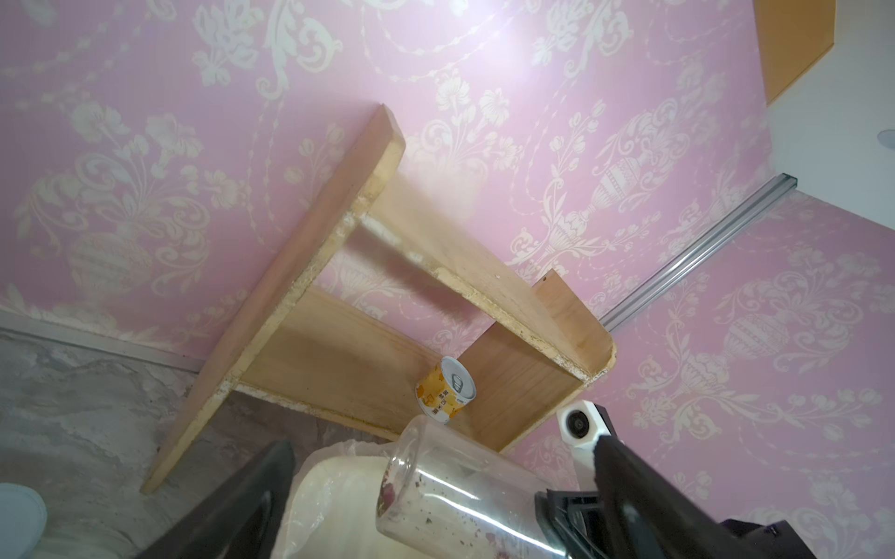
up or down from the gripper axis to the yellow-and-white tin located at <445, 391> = down
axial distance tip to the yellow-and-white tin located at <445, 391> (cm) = 28
